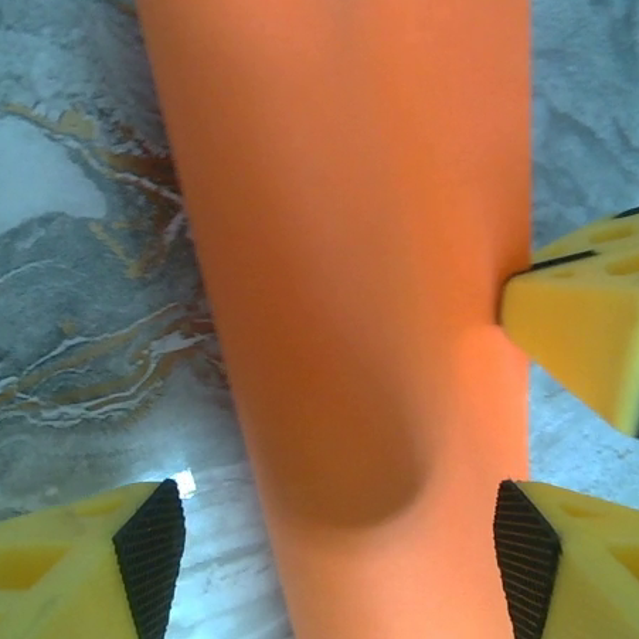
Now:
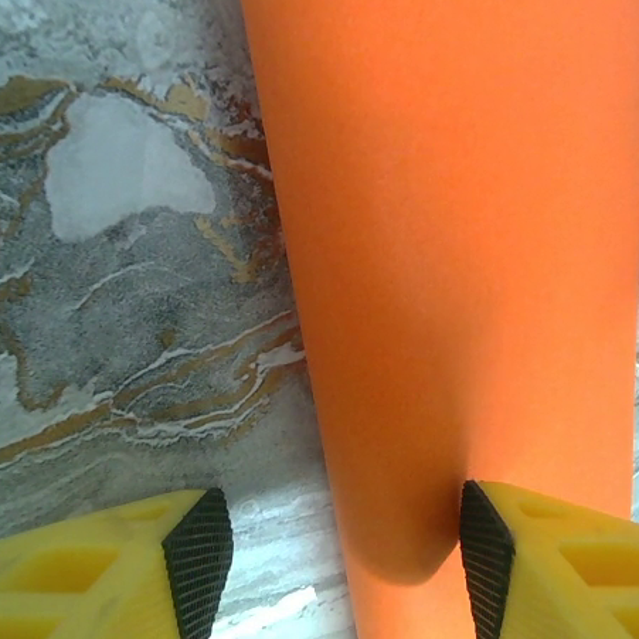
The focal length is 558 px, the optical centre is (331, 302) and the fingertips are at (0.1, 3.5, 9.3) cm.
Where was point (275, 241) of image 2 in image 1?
[161, 242]
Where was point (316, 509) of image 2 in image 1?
[214, 484]
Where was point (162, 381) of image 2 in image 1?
[63, 367]
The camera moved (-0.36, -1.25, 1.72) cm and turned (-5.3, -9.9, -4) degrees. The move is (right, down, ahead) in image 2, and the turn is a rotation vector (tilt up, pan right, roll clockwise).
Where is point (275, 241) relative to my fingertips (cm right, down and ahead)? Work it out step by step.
Match in image 1: (161, 242)
Lens distortion: small
Corrected for the turn = (161, 242) rotated by (5.3, 9.9, 4) degrees = (267, 184)
Disparity in y = 184 - 241 = -57 px
Pixels from centre = 184 - 302 = -118 px
Depth = (focal length * move down - pixels from centre * move ahead) / disparity = (558 * (-1.25) - (-118) * 1.72) / (-57) = (-697.5 - (-202.96)) / (-57) = -494.54 / (-57) = 8.7 cm
Right of the camera = (x - centre x) * depth / focal length = (275 - 331) * 8.7 / 558 = -0.9 cm
Down from the camera = (y - centre y) * depth / focal length = (241 - 302) * 8.7 / 558 = -1.0 cm
From the fingertips = (right, down, depth) - fingertips = (-0.9, -1.0, 8.7) - (0.1, 3.5, 9.3) = (-1.0, -4.5, -0.6) cm
Between the fingers? no
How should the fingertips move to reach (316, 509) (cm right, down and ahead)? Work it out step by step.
Match in image 1: (214, 484)
Lens distortion: small
Corrected for the turn = (214, 484) rotated by (5.3, 9.9, 4) degrees = (304, 420)
Disparity in y = 420 - 509 = -89 px
Pixels from centre = 420 - 302 = 118 px
Depth = (focal length * move down - pixels from centre * move ahead) / disparity = (558 * (-1.25) - 118 * 1.72) / (-89) = (-697.5 - 202.96) / (-89) = -900.46 / (-89) = 10.1 cm
Right of the camera = (x - centre x) * depth / focal length = (316 - 331) * 10.1 / 558 = -0.3 cm
Down from the camera = (y - centre y) * depth / focal length = (509 - 302) * 10.1 / 558 = 3.7 cm
From the fingertips = (right, down, depth) - fingertips = (-0.3, 3.7, 10.1) - (0.1, 3.5, 9.3) = (-0.4, 0.2, 0.8) cm
Between the fingers? maybe
